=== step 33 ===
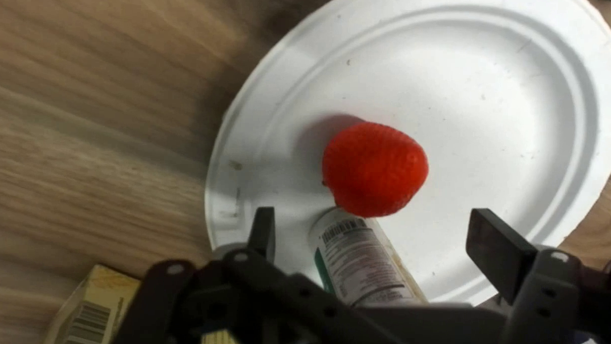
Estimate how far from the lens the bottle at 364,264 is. 168 millimetres.
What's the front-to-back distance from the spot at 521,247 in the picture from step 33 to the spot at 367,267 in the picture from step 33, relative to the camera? 40 millimetres.
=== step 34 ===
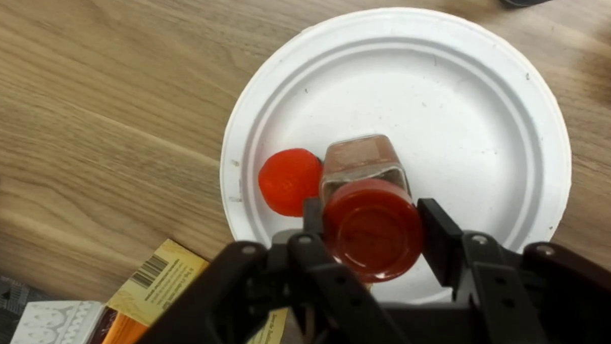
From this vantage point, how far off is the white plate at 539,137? 221 millimetres.
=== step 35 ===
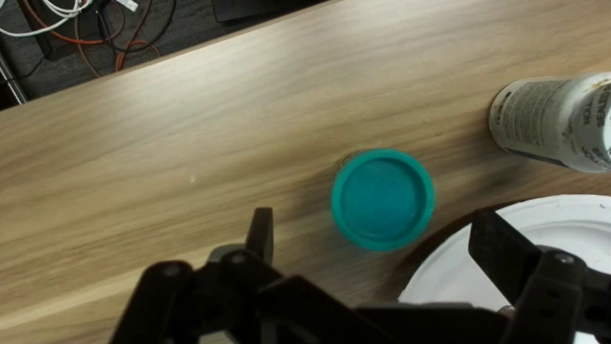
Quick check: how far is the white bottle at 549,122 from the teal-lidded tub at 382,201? 86 millimetres.
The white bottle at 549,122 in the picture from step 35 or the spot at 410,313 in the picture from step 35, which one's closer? The spot at 410,313 in the picture from step 35.
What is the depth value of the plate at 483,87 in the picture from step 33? 185 millimetres.
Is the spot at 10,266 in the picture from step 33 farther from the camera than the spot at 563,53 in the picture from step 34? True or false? False.
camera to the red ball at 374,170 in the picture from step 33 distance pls 151 millimetres.
